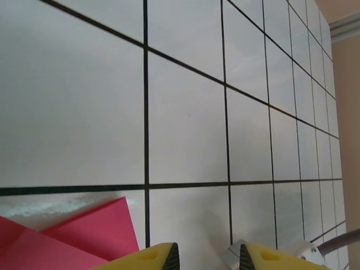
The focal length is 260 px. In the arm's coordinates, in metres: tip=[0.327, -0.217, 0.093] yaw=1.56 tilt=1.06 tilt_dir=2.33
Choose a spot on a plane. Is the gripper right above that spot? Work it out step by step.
Plane: pixel (68, 244)
Going straight down, the gripper lands at: (91, 238)
Gap right in the image ≈ -0.012 m
Gap up in the image ≈ -0.002 m
Image right, in the arm's axes = (cos(yaw), sin(yaw)) = (cos(1.56), sin(1.56)) = (0.011, 1.000)
Image up, in the arm's axes = (-sin(yaw), cos(yaw)) = (-1.000, 0.011)
Move = gap right × image right + gap up × image up = -0.012 × (0.011, 1.000) + (-0.002) × (-1.000, 0.011) = (0.002, -0.012) m
New position = tip + move = (0.327, -0.217) + (0.002, -0.012) = (0.329, -0.229) m
Distance to move = √(0.002² + (-0.012)²) = 0.012 m
Lined up (within 0.02 m)? 0.012 < 0.02, so yes
